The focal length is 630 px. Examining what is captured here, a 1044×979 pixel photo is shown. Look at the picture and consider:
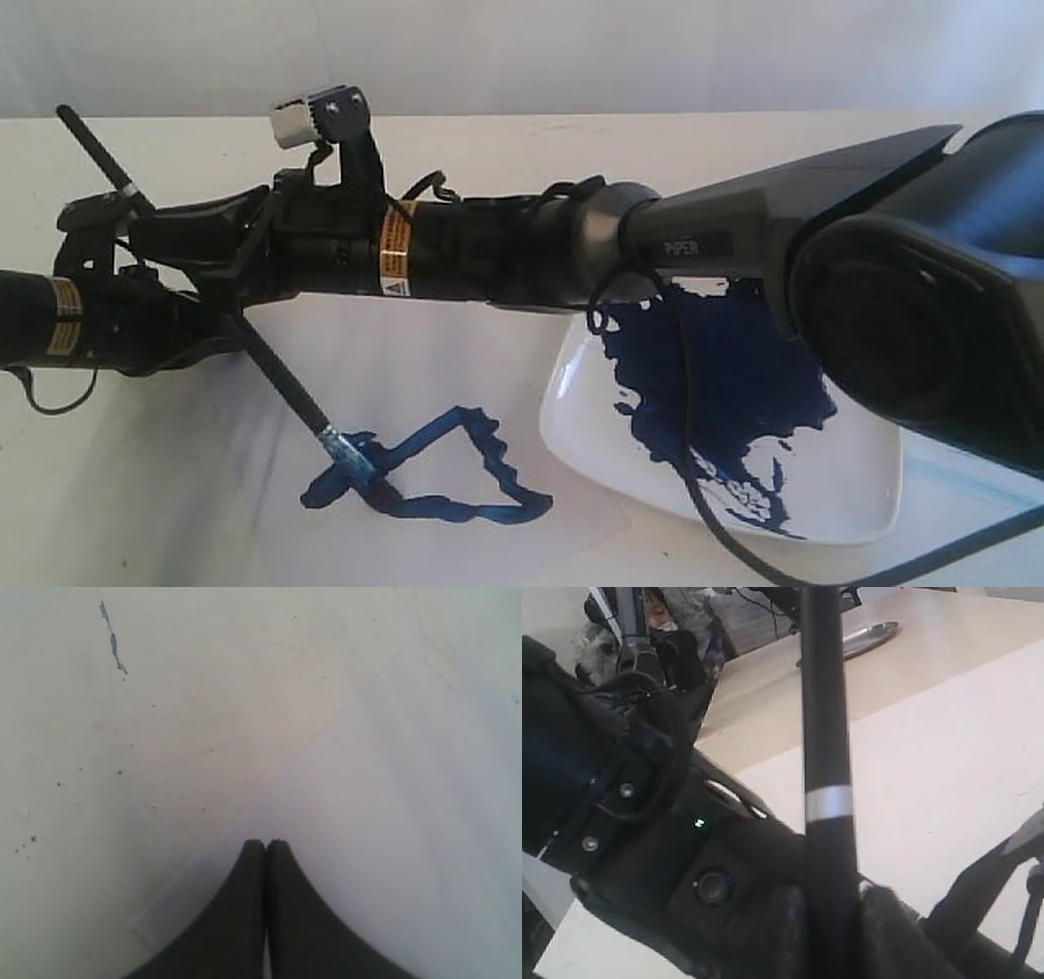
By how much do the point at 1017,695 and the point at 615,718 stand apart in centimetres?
58.6

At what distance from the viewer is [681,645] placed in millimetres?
1811

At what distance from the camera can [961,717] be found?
716 mm

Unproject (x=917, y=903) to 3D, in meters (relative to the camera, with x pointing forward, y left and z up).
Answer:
(0.421, -0.091, -0.081)

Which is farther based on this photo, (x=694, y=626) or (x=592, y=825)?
(x=694, y=626)

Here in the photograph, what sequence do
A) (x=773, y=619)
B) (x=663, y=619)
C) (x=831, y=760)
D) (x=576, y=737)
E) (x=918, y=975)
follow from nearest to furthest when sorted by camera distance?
(x=918, y=975) < (x=831, y=760) < (x=576, y=737) < (x=663, y=619) < (x=773, y=619)

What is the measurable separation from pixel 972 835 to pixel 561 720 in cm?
34.4

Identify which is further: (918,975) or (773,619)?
(773,619)

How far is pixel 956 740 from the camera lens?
0.658m

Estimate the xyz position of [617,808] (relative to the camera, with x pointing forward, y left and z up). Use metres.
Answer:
(0.208, 0.053, -0.008)

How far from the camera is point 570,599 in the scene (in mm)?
3056

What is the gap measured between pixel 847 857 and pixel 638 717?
0.140m

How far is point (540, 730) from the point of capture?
0.666 feet

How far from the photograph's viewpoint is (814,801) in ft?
0.362

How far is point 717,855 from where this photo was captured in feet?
0.691

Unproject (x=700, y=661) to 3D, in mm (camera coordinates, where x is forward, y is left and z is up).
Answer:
(1887, 244, 364)

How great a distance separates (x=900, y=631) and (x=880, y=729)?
27.02 inches

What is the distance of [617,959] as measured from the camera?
535 millimetres

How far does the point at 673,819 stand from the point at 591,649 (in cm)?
213.1

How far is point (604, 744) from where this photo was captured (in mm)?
213

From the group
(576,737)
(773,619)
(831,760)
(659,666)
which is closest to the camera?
(831,760)

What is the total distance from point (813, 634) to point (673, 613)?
7.027ft
